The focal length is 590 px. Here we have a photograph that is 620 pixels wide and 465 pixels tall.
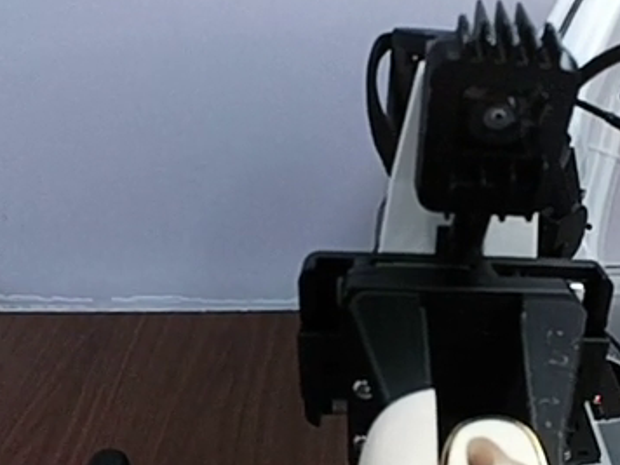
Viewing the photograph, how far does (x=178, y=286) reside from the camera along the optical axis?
30.08 inches

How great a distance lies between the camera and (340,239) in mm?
705

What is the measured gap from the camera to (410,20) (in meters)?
0.574

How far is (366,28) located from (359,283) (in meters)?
0.476

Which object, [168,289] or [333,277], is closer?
[333,277]

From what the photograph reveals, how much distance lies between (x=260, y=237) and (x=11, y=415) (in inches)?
14.20

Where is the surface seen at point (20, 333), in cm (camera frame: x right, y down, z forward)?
(-38.1, 12.5, 69.7)

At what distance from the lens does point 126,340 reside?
669 millimetres

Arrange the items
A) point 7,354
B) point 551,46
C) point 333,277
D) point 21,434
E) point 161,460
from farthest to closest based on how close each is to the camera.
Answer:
point 7,354
point 21,434
point 161,460
point 333,277
point 551,46

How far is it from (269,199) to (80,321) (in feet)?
0.946

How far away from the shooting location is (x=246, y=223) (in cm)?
70.8

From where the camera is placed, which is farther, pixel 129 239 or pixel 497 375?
pixel 129 239

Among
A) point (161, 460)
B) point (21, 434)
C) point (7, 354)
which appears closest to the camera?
point (161, 460)

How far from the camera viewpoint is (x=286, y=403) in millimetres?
555

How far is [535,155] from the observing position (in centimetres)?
13.6

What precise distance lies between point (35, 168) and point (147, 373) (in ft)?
1.014

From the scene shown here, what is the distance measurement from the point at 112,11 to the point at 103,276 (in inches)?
13.83

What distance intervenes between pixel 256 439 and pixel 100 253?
0.370 meters

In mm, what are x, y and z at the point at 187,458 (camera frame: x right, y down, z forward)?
(-116, 204, 503)

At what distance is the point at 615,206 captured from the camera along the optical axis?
2.130 feet

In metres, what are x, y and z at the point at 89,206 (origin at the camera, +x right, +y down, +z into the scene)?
(-0.285, -0.035, 0.723)

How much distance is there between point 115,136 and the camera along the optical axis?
0.674 m

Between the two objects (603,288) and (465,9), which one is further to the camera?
(465,9)
